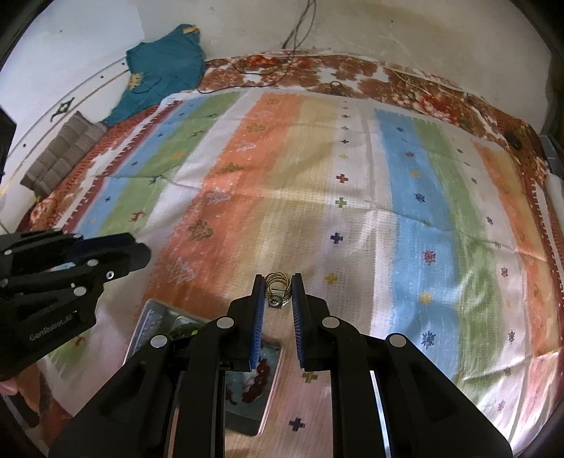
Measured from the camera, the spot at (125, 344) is 19.8 centimeters away.
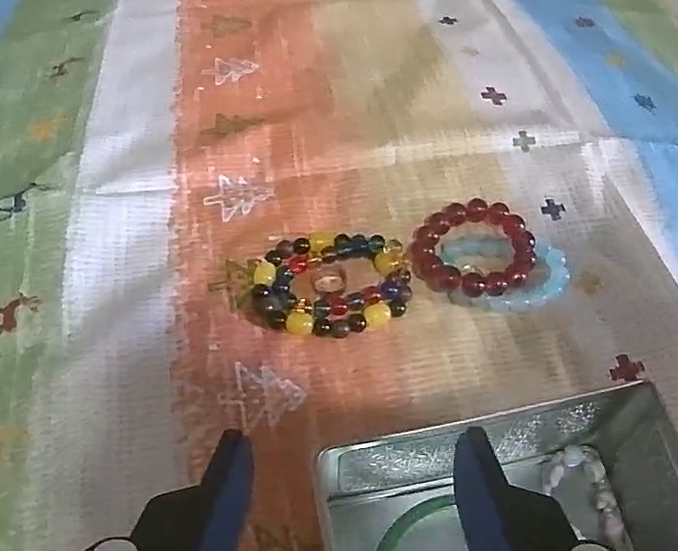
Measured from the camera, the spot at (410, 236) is 34.2 centimeters away.
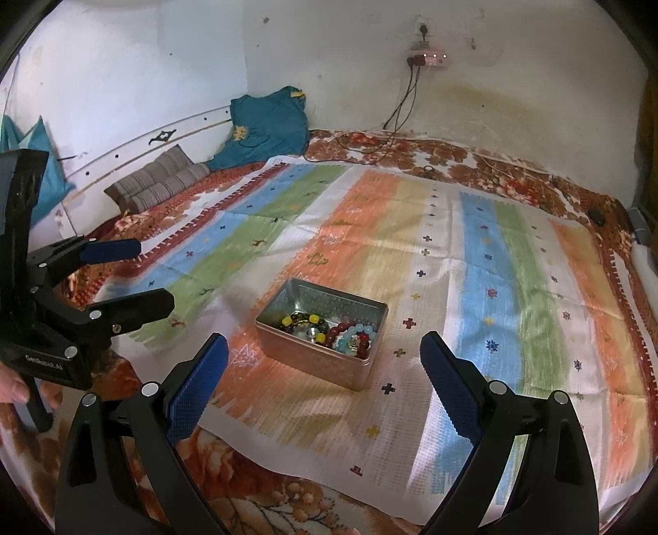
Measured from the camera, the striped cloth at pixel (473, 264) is 44.2 centimeters away.
